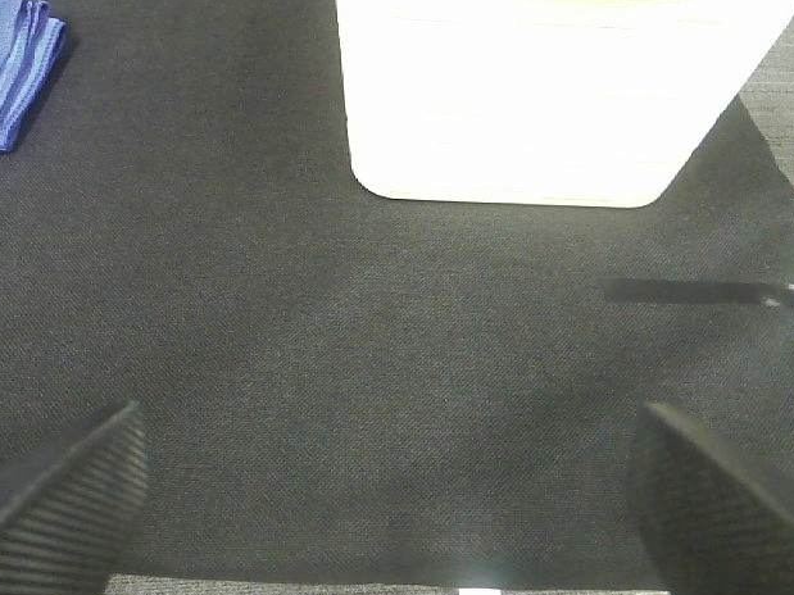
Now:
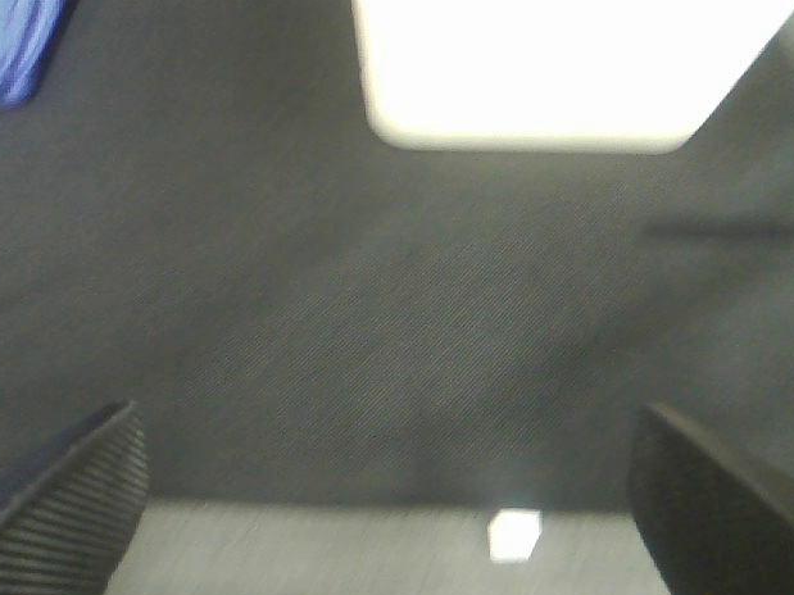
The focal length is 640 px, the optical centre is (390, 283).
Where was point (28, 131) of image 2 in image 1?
[5, 182]
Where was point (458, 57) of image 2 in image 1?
[431, 120]
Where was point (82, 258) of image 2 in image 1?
[49, 307]
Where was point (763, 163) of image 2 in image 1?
[723, 229]
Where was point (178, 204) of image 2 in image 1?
[152, 255]
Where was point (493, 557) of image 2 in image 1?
out of view
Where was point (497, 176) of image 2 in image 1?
[468, 235]
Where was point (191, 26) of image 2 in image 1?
[175, 88]
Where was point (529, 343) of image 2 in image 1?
[500, 398]
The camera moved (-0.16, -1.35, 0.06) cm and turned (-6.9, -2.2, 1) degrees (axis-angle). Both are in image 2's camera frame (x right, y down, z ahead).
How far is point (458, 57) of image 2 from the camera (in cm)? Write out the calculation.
Same point in image 1: (431, 120)
Lens distortion: small
With the camera's turn undone = (431, 120) rotated by (6.9, 2.2, -1) degrees = (454, 33)
Parallax in y = 33 - 57 = -24 px
Pixels from centre = 33 - 283 = -250 px
Depth = (focal length * move down - pixels from centre * move ahead) / parallax = (640 * (-1.35) - (-250) * 0.06) / (-24) = (-864 - (-15)) / (-24) = -849 / (-24) = 35.4 cm
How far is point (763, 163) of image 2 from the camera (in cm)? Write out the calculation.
Same point in image 1: (723, 229)
Lens distortion: small
With the camera's turn undone = (723, 229) rotated by (6.9, 2.2, -1) degrees = (760, 142)
Parallax in y = 142 - 163 = -21 px
Pixels from centre = 142 - 283 = -141 px
Depth = (focal length * move down - pixels from centre * move ahead) / parallax = (640 * (-1.35) - (-141) * 0.06) / (-21) = (-864 - (-8.46)) / (-21) = -855.54 / (-21) = 40.7 cm
